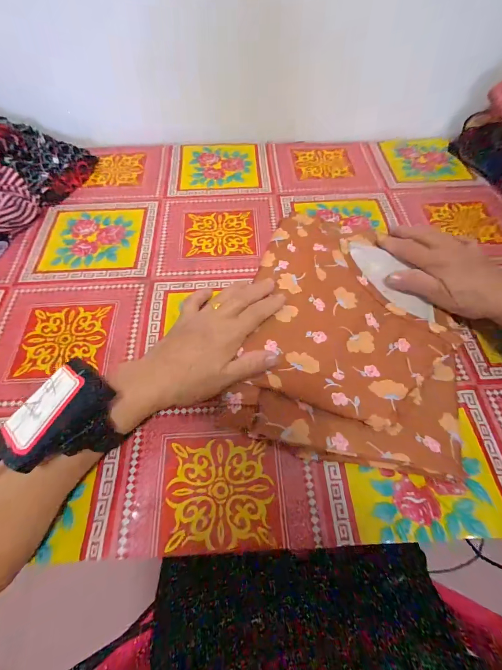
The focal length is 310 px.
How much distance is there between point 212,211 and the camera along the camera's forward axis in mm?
419

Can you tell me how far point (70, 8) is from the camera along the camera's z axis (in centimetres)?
58.5

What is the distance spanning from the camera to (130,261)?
376mm

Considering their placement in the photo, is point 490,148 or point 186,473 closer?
point 186,473

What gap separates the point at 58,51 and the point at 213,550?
88.8 cm

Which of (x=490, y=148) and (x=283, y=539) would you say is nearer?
(x=283, y=539)

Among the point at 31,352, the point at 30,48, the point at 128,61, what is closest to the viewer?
the point at 31,352

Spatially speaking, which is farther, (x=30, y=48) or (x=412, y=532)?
(x=30, y=48)

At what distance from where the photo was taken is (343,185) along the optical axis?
0.450 meters

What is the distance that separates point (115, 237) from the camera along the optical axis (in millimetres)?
397

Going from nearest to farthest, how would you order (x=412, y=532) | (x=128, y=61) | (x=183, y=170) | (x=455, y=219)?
(x=412, y=532)
(x=455, y=219)
(x=183, y=170)
(x=128, y=61)

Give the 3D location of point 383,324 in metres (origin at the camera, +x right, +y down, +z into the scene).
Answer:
(0.134, -0.011, 0.311)

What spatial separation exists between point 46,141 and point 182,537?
1.801 feet

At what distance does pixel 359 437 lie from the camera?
254 mm

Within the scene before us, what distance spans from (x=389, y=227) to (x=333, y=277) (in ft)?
0.422

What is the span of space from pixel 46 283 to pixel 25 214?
0.385 ft

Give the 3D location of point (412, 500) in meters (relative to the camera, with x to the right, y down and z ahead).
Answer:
(0.125, 0.128, 0.238)

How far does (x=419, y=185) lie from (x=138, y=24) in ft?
2.241

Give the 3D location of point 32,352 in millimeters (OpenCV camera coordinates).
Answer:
(-223, 18, 315)

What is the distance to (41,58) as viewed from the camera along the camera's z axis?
1.963ft

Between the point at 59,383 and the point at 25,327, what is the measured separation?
7.35 inches

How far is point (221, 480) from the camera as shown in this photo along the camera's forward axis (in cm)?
25.3

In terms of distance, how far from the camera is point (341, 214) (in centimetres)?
41.3
